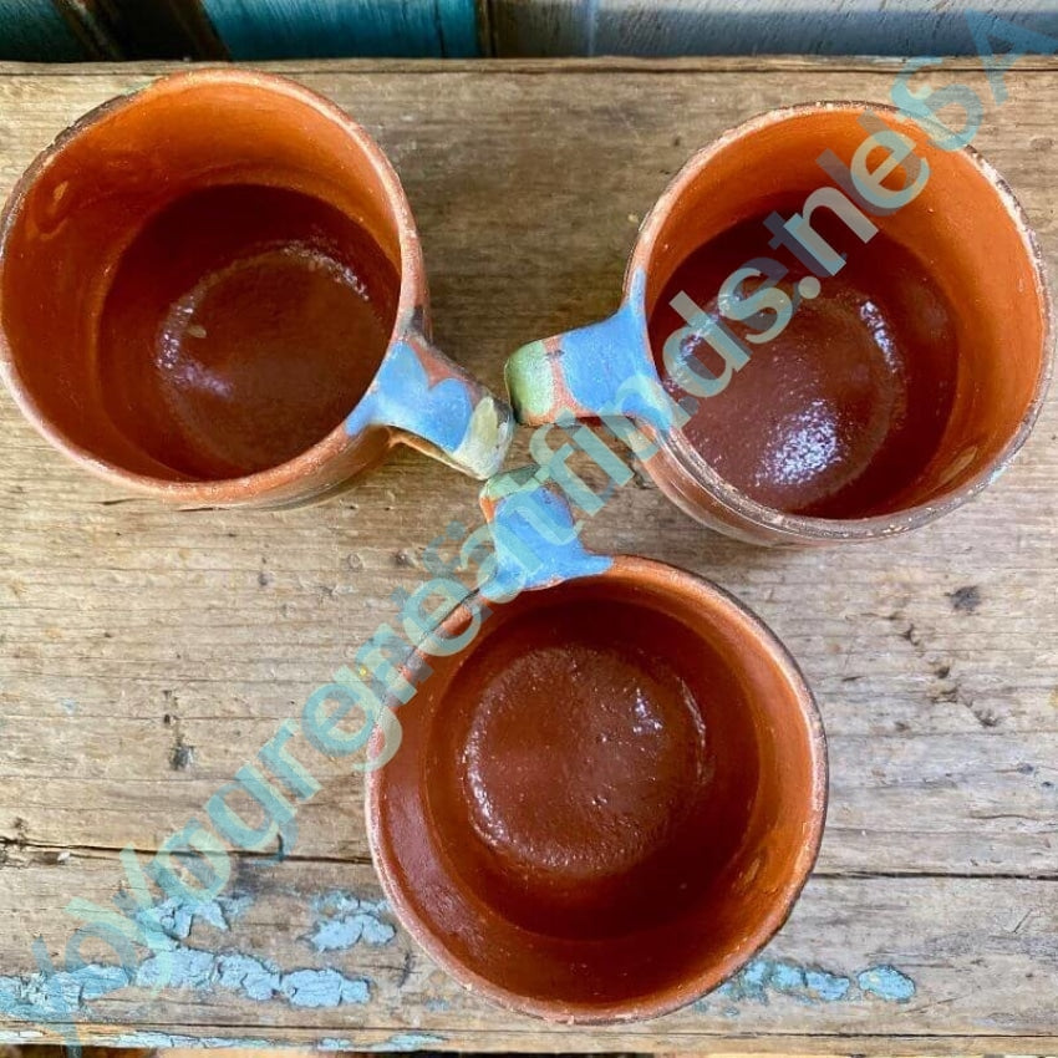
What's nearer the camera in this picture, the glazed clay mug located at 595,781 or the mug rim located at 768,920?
the mug rim
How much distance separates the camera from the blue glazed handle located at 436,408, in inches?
approx. 10.6 in
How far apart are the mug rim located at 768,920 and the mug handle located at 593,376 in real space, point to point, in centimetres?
approx. 10.3 cm
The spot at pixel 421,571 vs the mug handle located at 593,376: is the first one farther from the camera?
yes
